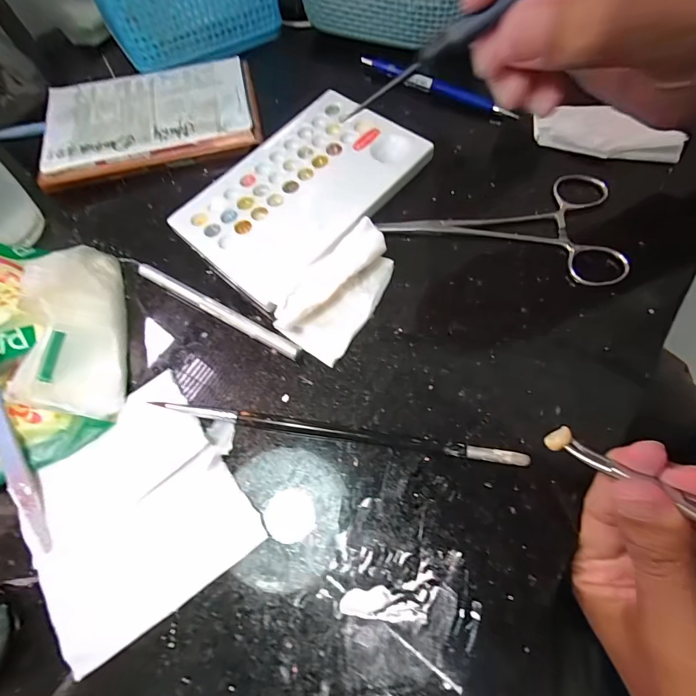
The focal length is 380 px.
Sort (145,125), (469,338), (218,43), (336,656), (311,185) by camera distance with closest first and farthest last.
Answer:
(336,656) < (469,338) < (311,185) < (145,125) < (218,43)

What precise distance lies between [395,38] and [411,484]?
0.36m

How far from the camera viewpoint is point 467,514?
0.17 m

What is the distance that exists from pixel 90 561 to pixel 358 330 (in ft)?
0.56

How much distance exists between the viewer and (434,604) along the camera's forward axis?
0.532 feet

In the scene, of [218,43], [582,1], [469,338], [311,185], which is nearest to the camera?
[582,1]

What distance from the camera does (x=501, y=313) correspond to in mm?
212

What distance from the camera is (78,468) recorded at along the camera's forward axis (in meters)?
0.19

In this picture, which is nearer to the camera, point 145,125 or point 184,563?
point 184,563

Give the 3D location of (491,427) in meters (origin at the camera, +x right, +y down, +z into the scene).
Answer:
(0.070, 0.039, 0.188)

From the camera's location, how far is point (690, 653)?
0.12 m

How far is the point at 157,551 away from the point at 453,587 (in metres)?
0.14

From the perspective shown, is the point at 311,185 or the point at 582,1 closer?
the point at 582,1

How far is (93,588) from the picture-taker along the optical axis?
174mm

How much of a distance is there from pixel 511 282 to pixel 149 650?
0.25 metres

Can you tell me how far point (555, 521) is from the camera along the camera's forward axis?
17.1 centimetres

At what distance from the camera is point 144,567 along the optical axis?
0.18m

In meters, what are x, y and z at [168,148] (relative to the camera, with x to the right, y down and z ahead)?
(-0.124, -0.138, 0.265)

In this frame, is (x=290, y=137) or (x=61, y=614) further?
(x=290, y=137)

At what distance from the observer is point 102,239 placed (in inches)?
10.07

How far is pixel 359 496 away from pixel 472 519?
5.2 centimetres

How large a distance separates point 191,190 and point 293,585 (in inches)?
10.16

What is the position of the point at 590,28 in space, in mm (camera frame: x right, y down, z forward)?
(70, -92, 111)
